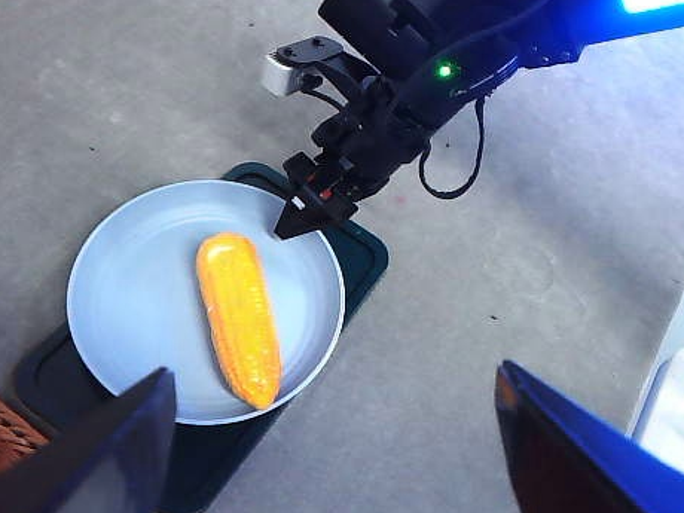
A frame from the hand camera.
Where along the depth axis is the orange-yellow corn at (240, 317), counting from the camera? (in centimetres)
48.8 centimetres from the camera.
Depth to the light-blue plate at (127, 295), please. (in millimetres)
Estimated at 525 millimetres.
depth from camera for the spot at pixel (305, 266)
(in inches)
22.0 inches from the camera.
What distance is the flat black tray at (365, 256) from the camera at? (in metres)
0.582 metres or so.
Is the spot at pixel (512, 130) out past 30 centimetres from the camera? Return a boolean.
True
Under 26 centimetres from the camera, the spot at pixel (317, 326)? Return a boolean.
False
